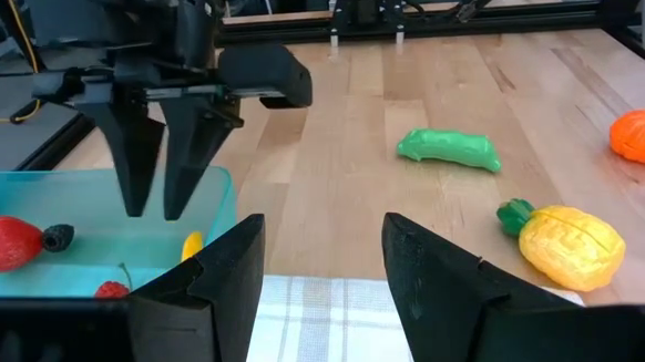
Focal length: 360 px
the red strawberry located at (3, 247) offset from fingertips (inches; use signs: + is right and down and forward) ... (-9.4, +3.8, +5.7)
